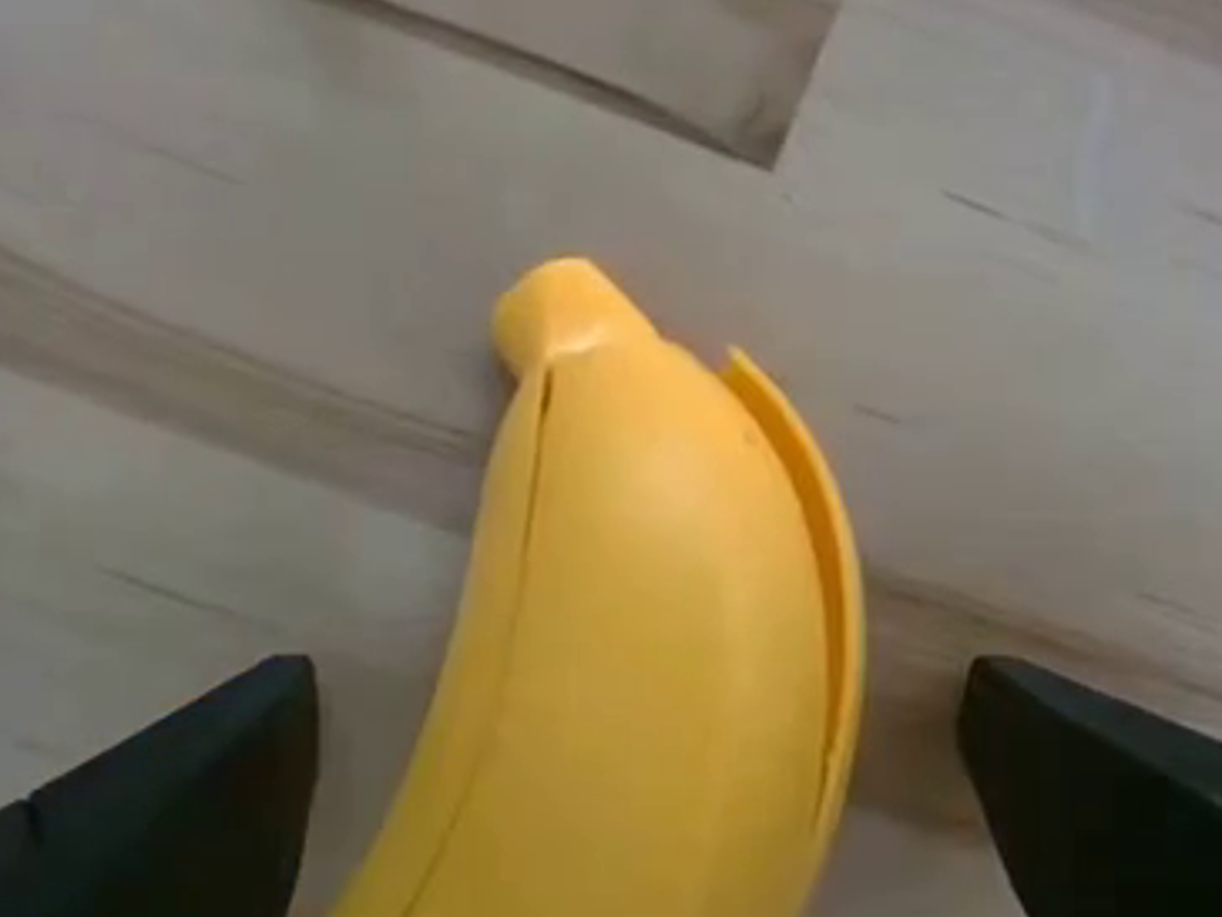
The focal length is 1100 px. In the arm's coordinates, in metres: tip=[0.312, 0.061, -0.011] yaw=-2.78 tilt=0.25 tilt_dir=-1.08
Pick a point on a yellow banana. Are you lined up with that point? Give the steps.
Yellow banana: at (629, 770)
Where the gripper would land: (677, 702)
Error right in the picture ≈ -0.006 m
Error up in the picture ≈ 0.002 m
Picture right, in the arm's axes = (cos(yaw), sin(yaw)) = (cos(-2.78), sin(-2.78)) = (-0.935, -0.354)
Picture up, in the arm's axes = (-sin(yaw), cos(yaw)) = (0.354, -0.935)
Move = error right · picture right + error up · picture up = -0.006 · (-0.935, -0.354) + 0.002 · (0.354, -0.935) = (0.006, 0.000) m
New position = tip + move = (0.312, 0.061) + (0.006, 0.000) = (0.318, 0.061) m
Length of the move = √(0.006² + 0.000²) = 0.006 m
Lined up (within 0.02 m)? 0.006 < 0.02, so yes
